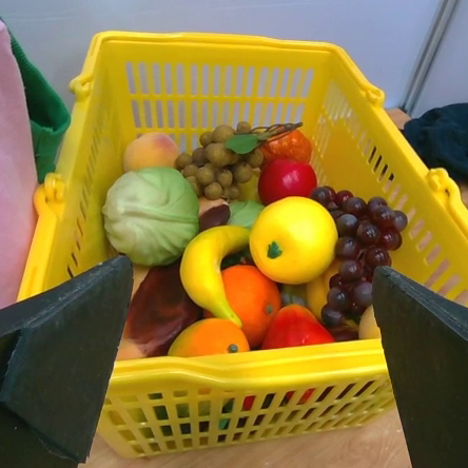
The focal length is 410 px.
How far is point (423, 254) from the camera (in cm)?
35.7
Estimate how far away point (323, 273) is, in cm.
36.7
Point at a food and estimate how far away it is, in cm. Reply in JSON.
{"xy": [151, 210], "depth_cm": 37.2}
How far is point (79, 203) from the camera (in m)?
0.326
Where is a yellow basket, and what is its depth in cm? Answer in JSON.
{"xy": [178, 83], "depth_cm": 54.2}
